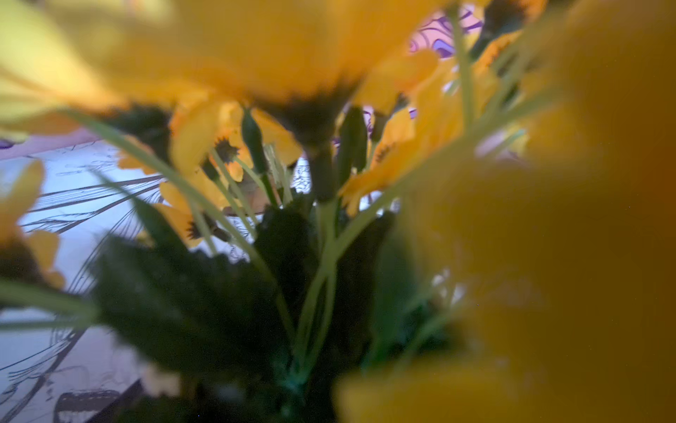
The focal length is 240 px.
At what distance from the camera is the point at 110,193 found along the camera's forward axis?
0.230 metres

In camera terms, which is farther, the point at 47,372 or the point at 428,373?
the point at 47,372

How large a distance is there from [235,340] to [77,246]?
7.77 inches

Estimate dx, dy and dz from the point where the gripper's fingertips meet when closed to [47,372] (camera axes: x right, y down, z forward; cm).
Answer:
(-14.5, 3.0, 2.7)

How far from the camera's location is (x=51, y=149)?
26.0cm

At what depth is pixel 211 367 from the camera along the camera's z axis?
6.4 centimetres

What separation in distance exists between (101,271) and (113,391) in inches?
4.36

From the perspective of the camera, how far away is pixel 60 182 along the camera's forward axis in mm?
225

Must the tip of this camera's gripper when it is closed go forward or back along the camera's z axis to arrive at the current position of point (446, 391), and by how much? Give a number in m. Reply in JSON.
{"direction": "back", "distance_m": 0.042}

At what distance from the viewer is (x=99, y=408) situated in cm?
11.7

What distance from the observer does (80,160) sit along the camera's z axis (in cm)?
25.7

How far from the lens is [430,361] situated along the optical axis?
0.064 meters

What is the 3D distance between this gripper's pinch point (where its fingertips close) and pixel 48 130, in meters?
0.106

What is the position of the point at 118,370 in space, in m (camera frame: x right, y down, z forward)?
(-0.115, 0.084, 0.130)

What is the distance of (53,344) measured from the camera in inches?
5.16

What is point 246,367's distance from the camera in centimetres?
6.8

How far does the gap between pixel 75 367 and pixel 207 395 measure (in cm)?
12.0

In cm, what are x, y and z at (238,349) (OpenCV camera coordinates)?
(-2.5, 3.8, 6.8)

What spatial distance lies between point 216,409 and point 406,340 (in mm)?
57

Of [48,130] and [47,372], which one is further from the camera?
[47,372]

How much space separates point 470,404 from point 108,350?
182 mm

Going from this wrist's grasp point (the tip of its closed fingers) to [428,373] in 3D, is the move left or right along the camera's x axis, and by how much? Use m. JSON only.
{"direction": "right", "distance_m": 0.025}

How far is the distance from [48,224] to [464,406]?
286 mm

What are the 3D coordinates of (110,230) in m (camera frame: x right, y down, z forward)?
(-0.181, 0.018, 0.199)

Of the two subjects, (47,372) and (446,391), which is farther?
(47,372)
